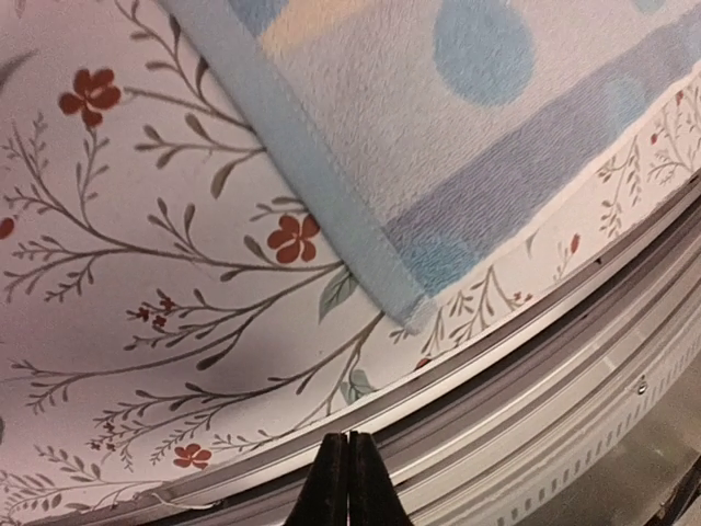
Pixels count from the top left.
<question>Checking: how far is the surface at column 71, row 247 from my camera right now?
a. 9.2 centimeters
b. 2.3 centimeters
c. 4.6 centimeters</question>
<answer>a</answer>
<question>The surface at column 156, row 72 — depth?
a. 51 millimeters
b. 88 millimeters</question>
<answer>b</answer>
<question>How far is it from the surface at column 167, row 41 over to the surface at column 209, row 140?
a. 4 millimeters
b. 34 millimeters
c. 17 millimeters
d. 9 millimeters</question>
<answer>b</answer>
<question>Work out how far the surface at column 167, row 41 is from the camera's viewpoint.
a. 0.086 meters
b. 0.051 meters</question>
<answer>a</answer>
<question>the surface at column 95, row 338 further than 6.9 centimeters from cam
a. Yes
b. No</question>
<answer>a</answer>
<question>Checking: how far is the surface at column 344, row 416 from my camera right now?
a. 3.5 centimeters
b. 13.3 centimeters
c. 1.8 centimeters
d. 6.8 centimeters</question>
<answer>b</answer>
